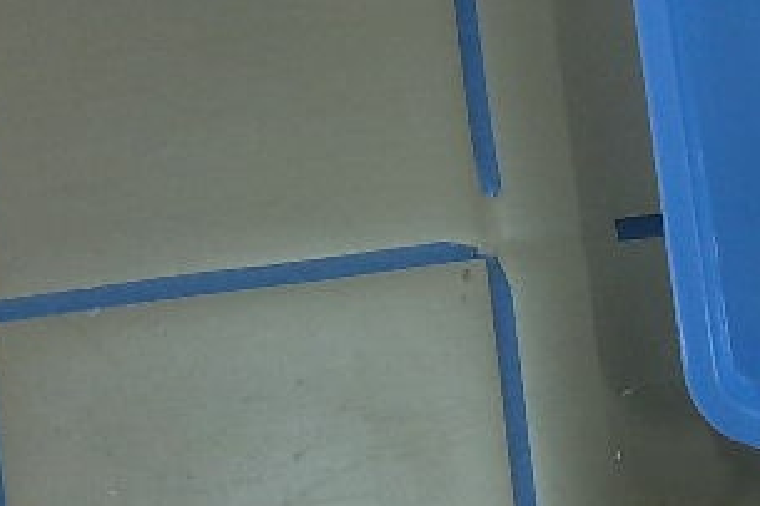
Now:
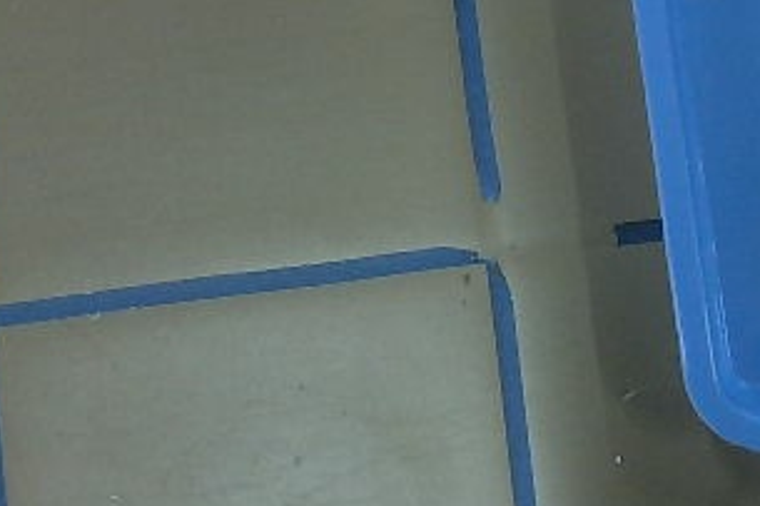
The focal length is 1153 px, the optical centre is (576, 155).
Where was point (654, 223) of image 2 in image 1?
[654, 218]
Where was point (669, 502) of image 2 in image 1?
[669, 498]
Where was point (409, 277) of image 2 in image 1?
[409, 273]
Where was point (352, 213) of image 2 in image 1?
[351, 208]
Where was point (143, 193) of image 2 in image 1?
[141, 188]
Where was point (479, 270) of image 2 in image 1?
[479, 265]
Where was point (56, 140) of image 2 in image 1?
[54, 135]
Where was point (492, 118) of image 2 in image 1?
[491, 113]
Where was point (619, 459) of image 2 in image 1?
[619, 455]
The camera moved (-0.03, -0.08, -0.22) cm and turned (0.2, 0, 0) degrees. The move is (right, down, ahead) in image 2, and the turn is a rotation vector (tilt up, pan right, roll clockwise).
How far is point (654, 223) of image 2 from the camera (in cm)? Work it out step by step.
Match in image 1: (654, 218)
Lens distortion: small
Corrected for the turn = (654, 218) rotated by (-0.2, 0, 0) degrees = (654, 222)
Shift in y = 222 - 223 = -1 px, too small to triangulate
Estimated depth ≈ 53.5 cm
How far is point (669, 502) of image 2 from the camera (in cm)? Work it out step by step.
Match in image 1: (669, 498)
Lens distortion: small
Corrected for the turn = (669, 498) rotated by (-0.2, 0, 0) degrees = (669, 502)
Shift in x = 669 - 669 = 0 px, too small to triangulate
Estimated depth ≈ 52.8 cm
